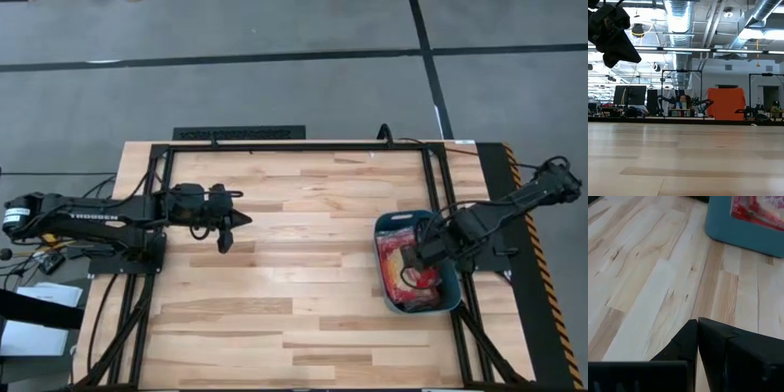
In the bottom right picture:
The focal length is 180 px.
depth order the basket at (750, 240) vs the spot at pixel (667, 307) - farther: basket at (750, 240)
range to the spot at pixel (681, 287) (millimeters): 336
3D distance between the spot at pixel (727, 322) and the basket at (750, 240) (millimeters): 235
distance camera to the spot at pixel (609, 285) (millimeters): 303
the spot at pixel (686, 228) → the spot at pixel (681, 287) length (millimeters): 198
